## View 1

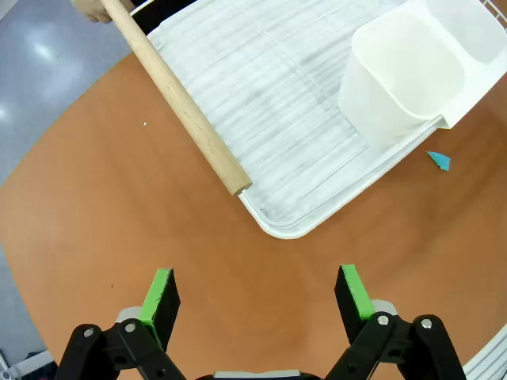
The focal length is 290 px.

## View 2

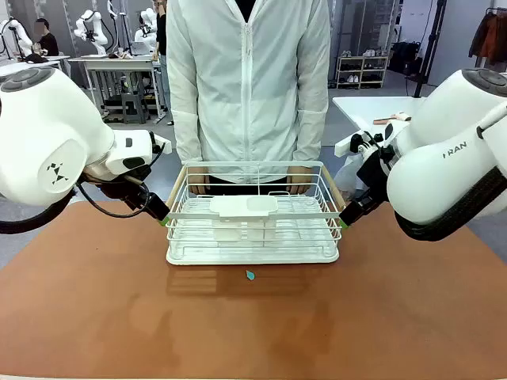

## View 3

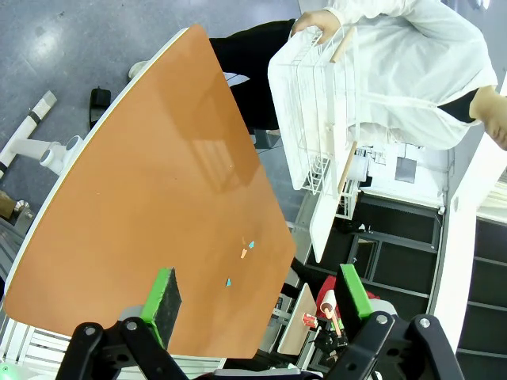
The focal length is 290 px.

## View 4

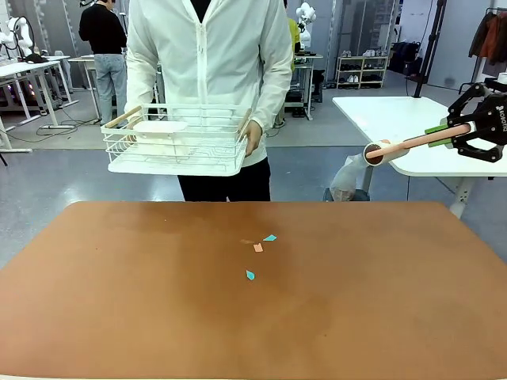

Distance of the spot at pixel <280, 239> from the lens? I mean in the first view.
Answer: The estimated depth of the spot at pixel <280, 239> from the camera is 0.288 metres.
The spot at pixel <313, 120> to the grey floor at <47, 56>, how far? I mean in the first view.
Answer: Taking depth into account, the spot at pixel <313, 120> and the grey floor at <47, 56> are 1.736 metres apart.
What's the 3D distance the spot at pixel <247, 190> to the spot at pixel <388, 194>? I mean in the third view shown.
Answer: In the real scene, the spot at pixel <247, 190> and the spot at pixel <388, 194> are separated by 3.613 metres, point to point.
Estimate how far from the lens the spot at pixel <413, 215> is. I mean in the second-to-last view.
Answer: The spot at pixel <413, 215> has a depth from the camera of 3.624 metres.
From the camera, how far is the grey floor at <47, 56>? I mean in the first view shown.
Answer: The camera sees the grey floor at <47, 56> at a depth of 1.230 metres.
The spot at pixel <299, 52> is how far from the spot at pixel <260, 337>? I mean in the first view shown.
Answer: The Euclidean distance from the spot at pixel <260, 337> to the spot at pixel <299, 52> measures 0.322 metres.
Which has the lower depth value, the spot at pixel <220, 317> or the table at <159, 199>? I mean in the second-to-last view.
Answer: Looking at the spot at pixel <220, 317> and the table at <159, 199>, the camera sits closer to the table at <159, 199>.
